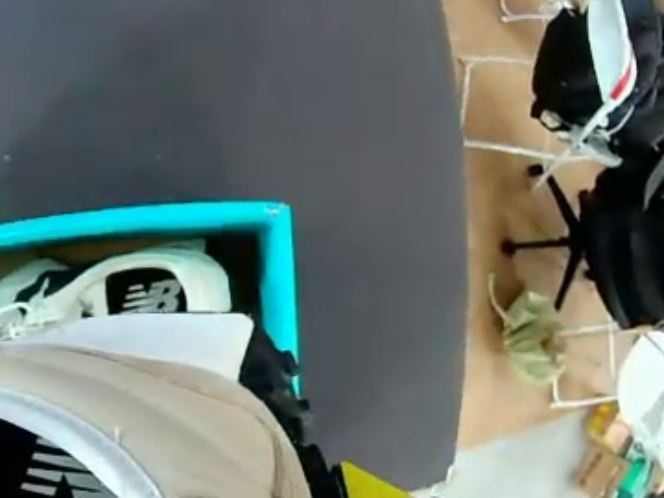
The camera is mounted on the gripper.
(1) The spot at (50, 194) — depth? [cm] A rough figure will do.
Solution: It's 30 centimeters away.
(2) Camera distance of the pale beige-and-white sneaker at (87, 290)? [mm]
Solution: The pale beige-and-white sneaker at (87, 290) sits about 235 millimeters away.
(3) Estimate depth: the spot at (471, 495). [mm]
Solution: It's 1356 millimeters away.
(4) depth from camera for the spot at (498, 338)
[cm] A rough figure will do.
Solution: It's 137 centimeters away.
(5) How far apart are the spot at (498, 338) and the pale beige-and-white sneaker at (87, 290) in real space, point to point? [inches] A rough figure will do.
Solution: My estimate is 56 inches.
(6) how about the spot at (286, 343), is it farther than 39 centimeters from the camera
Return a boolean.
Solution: false
